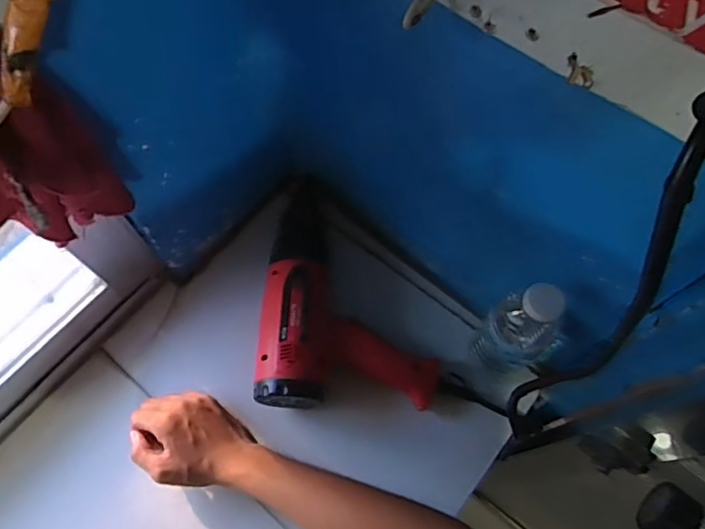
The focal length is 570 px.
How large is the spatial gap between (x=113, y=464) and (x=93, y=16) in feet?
1.49

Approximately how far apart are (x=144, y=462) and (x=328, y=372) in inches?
7.89

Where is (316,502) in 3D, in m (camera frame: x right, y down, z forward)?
(-0.030, 0.196, 0.476)

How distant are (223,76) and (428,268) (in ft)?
1.02

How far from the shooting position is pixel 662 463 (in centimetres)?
47.1

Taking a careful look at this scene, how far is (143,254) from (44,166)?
11.01 inches

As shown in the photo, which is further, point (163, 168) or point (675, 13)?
point (163, 168)

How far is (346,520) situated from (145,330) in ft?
1.14

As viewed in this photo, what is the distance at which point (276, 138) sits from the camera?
608mm

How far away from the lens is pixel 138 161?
491mm

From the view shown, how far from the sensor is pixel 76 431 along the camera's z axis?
627mm

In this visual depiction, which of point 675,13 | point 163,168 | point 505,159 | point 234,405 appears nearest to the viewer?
point 675,13

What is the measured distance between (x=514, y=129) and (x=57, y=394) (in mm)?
566

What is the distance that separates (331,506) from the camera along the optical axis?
0.47 meters

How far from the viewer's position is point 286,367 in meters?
0.57

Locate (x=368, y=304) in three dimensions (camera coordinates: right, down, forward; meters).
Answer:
(0.018, 0.047, 0.683)

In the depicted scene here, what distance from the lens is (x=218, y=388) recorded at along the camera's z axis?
64.0cm

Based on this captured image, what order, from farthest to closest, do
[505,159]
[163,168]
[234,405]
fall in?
[234,405] > [163,168] > [505,159]

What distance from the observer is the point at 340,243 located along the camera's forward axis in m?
0.69

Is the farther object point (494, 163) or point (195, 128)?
point (195, 128)

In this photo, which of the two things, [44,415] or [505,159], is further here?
[44,415]

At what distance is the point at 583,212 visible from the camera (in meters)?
0.39

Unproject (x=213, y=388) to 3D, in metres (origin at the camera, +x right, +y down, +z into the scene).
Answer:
(-0.156, 0.138, 0.640)
